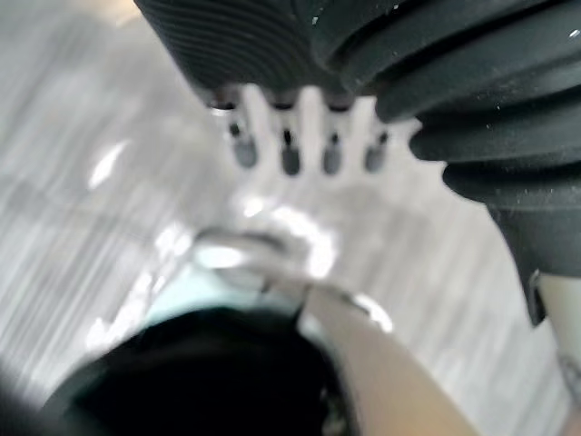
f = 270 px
Estimate the camera's range to pixel (302, 329). Round it.
Answer:
Approx. 6 inches
Tell me the distance between pixel (116, 277) and pixel (302, 329). Round it.
Answer:
Approx. 22 inches
Estimate how far from the lens pixel (119, 42) is. Round it.
Answer:
Approx. 20 inches
Tell me the distance from the viewpoint to pixel (187, 139). Round it.
Answer:
Approx. 21 inches
Please compare pixel (145, 158) and pixel (228, 28) and say which is nearer to the camera.
Answer:
Pixel (228, 28)
